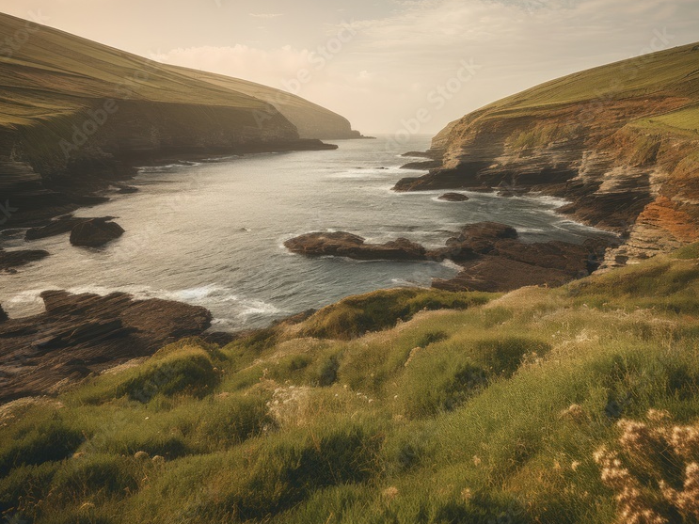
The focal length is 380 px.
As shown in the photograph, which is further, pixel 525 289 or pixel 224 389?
pixel 525 289

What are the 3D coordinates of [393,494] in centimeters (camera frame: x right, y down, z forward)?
(53, 277, 448)

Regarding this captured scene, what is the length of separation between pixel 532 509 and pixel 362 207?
54991mm

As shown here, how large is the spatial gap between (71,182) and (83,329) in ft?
169

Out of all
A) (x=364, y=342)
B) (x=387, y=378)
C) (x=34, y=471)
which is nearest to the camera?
(x=34, y=471)

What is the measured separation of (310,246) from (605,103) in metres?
58.5

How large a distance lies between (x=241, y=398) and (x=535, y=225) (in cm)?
4300

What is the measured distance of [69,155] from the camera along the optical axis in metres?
66.0

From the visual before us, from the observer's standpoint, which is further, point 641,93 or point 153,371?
point 641,93

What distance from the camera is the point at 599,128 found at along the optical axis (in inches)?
2245

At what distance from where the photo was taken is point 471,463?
200 inches

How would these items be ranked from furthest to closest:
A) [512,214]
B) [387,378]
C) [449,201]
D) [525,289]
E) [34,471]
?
[449,201] > [512,214] > [525,289] > [387,378] > [34,471]

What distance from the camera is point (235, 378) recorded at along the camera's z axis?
12668 mm

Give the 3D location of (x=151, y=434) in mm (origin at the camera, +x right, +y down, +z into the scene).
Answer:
(-4028, 3524, 7853)

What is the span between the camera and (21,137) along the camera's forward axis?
5048 cm

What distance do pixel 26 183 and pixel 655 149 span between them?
7545 cm

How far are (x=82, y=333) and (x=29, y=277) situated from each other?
13742 mm

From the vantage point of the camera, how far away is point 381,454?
583 centimetres

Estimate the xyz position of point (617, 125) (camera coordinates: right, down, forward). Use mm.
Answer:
(40146, -20378, 55131)

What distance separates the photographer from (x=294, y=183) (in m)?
79.6

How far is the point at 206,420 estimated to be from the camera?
8355 millimetres

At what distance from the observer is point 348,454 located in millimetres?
5901

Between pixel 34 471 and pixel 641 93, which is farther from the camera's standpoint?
pixel 641 93
